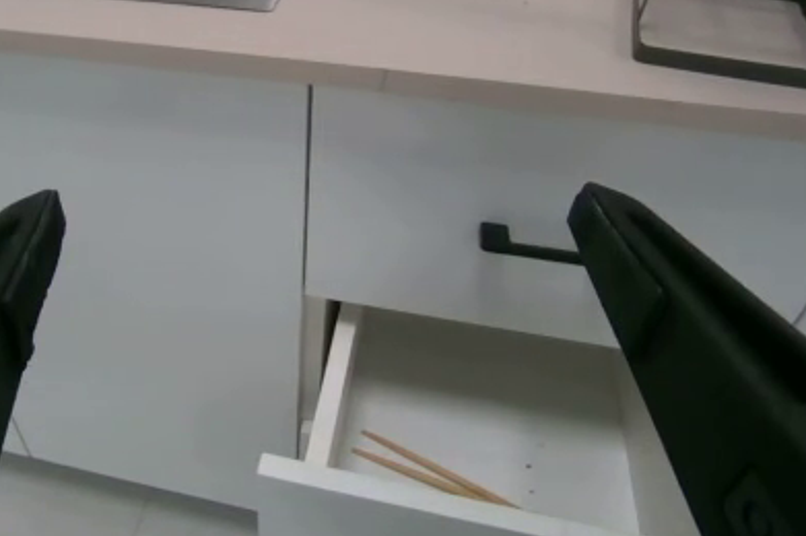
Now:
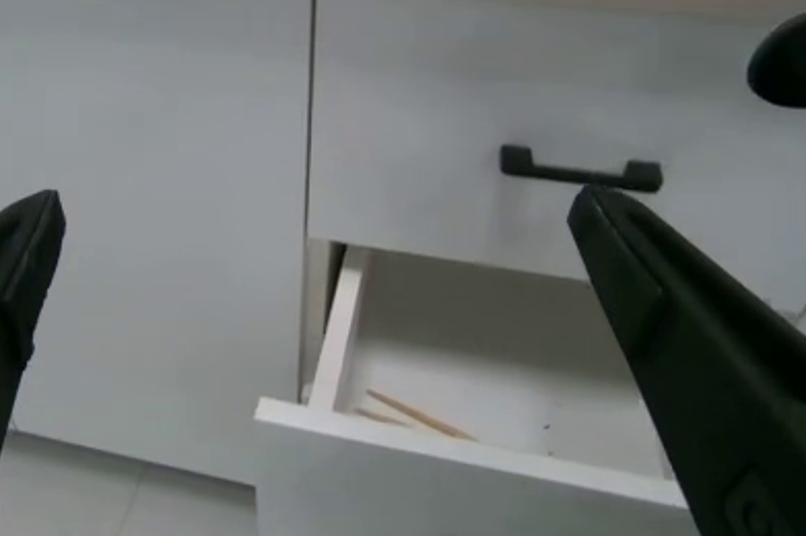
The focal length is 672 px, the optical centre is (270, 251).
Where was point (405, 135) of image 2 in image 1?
[393, 212]
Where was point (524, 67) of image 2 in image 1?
[500, 158]
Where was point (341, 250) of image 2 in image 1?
[335, 306]
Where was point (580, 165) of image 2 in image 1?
[552, 245]
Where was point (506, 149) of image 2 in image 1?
[485, 225]
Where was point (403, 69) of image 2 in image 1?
[391, 157]
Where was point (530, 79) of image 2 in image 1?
[506, 169]
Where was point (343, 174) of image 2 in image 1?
[337, 243]
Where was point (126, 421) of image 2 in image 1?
[135, 453]
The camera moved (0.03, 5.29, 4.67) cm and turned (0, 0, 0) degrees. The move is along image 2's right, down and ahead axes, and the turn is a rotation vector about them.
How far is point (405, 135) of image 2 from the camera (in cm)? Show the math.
Same point in image 1: (393, 212)
Lens distortion: small
Without the rotation = (393, 212) rotated by (0, 0, 0) degrees = (393, 212)
Shift in y = 212 - 135 = 77 px
Pixels from centre = 212 - 251 = -39 px
Depth = (focal length × move down - pixels from centre × move ahead) / shift = (672 × 5.29 - (-39) × 4.67) / 77 = (3554.88 - (-182.13)) / 77 = 3737.01 / 77 = 48.5 cm
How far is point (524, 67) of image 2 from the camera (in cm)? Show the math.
Same point in image 1: (500, 158)
Lens distortion: small
Without the rotation = (500, 158) rotated by (0, 0, 0) degrees = (500, 158)
Shift in y = 158 - 67 = 91 px
Pixels from centre = 158 - 251 = -93 px
Depth = (focal length × move down - pixels from centre × move ahead) / shift = (672 × 5.29 - (-93) × 4.67) / 91 = (3554.88 - (-434.31)) / 91 = 3989.19 / 91 = 43.8 cm
